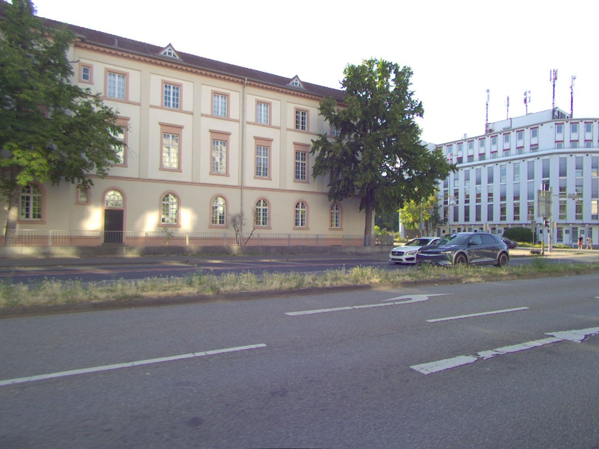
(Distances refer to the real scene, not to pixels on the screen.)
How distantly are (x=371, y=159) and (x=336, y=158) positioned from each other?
3.97 meters

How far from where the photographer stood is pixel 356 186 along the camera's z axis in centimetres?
2729

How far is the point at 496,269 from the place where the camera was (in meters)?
12.9

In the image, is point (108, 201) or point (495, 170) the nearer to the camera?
point (108, 201)

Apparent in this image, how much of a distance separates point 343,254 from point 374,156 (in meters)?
6.80

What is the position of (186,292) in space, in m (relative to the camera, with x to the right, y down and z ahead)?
(-2.30, 1.32, 7.43)

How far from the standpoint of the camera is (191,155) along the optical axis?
1042 inches

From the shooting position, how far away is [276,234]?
29.8m

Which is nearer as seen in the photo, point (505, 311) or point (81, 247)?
point (505, 311)

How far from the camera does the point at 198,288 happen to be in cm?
762

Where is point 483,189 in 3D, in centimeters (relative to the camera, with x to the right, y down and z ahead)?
(3691, -682, 7498)

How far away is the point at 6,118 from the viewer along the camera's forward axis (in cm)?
1624

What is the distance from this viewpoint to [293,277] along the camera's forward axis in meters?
9.36

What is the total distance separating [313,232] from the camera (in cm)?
3157

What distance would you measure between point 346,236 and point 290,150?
8.91 m

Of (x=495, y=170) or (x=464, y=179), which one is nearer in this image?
(x=495, y=170)

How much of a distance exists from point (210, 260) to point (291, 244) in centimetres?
796

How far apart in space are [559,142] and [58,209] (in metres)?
76.7

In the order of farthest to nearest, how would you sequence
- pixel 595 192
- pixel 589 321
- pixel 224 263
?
1. pixel 595 192
2. pixel 224 263
3. pixel 589 321

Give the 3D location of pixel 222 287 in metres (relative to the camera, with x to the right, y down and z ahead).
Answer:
(-1.66, 1.30, 7.88)

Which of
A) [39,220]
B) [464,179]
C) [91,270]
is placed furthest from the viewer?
[464,179]

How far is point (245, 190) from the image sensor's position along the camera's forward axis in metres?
28.5

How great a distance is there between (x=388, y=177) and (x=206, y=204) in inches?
544
